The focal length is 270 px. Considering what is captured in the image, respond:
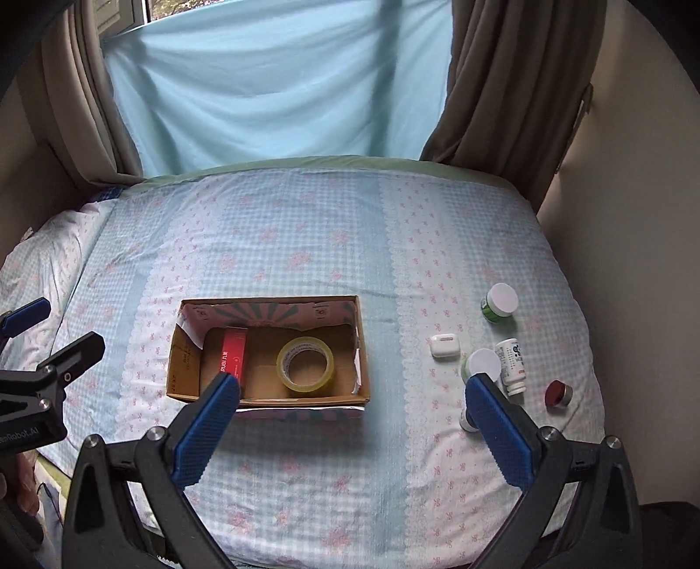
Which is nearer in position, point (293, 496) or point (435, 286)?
point (293, 496)

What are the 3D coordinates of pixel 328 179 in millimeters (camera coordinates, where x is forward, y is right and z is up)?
(699, -58, 337)

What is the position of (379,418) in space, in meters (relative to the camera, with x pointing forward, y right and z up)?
(0.421, 0.052, -0.202)

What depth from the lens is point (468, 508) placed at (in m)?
0.323

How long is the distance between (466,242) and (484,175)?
1.211 feet

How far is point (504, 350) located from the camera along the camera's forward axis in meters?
0.442

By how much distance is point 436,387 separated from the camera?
448 mm

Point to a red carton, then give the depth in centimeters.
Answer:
(234, 352), 42.7 centimeters

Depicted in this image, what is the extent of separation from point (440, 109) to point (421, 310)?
80.1cm

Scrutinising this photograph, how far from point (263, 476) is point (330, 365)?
9.00 inches

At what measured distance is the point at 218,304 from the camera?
41.7 centimetres

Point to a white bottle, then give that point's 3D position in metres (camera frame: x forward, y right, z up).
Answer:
(511, 361), at (0.425, 0.303, -0.116)

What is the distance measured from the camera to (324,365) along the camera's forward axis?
1.508 feet

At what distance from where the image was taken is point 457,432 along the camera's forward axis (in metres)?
0.403

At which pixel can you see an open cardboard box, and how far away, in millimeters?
[362,350], 384 millimeters

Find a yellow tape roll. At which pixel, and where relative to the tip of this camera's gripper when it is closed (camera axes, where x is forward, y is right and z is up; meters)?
(306, 363), offset (0.331, -0.076, -0.077)

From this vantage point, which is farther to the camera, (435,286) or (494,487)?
(435,286)

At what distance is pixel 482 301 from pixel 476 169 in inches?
22.12

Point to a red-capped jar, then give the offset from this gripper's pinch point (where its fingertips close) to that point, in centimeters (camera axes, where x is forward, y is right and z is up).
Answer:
[558,394], offset (25.2, 41.0, -15.0)

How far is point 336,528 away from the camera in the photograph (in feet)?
1.035

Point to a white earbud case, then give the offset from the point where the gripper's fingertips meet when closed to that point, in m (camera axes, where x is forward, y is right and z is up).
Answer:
(446, 347), offset (0.338, 0.177, -0.052)

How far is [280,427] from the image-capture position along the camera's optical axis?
0.404 metres

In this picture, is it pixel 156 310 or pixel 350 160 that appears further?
pixel 350 160
